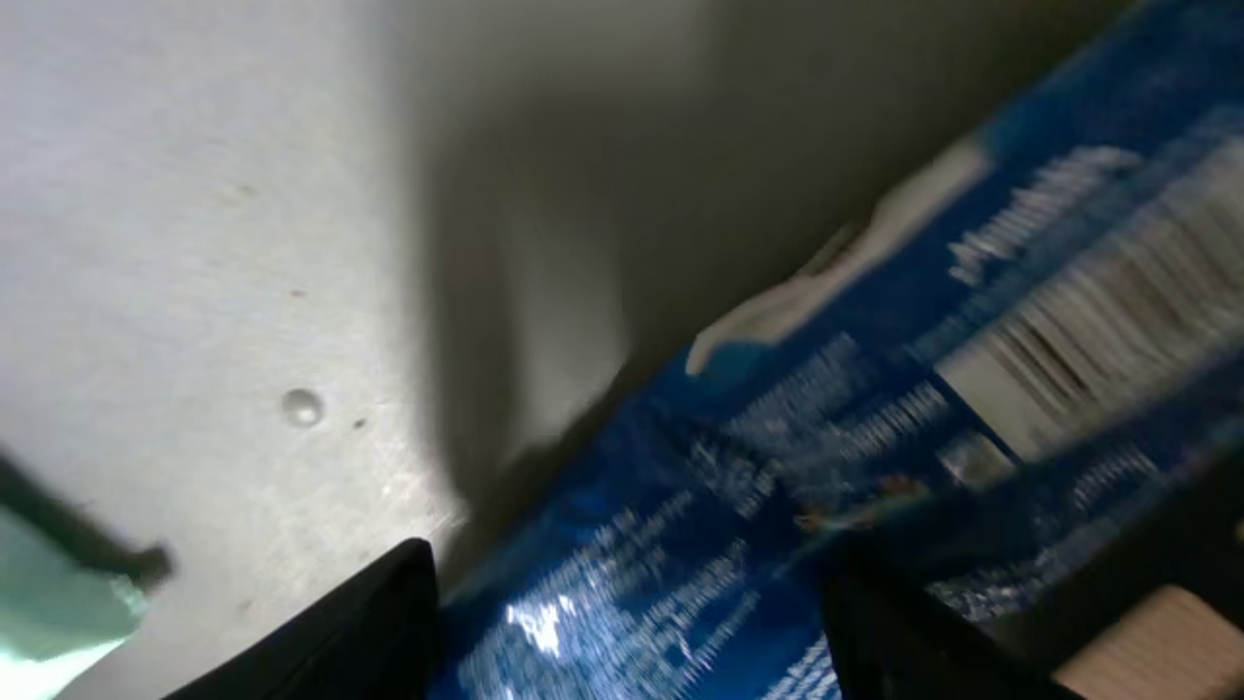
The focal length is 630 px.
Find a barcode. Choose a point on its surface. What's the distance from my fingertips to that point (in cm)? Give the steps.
Where the fingertips would meet: at (621, 574), depth ≈ 9.5 cm
Barcode: at (1130, 321), depth ≈ 7.6 cm
Ahead = object depth - fingertip depth = 7.6 - 9.5 = -1.9 cm
Right of the fingertips ≈ 6.2 cm
Down from the fingertips ≈ -3.7 cm
Total distance = sqrt(ahead^2 + right^2 + down^2) = sqrt((-1.9)^2 + 6.2^2 + (-3.7)^2) = 7.5 cm
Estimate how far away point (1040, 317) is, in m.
0.078
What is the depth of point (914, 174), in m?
0.093
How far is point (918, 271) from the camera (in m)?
0.083
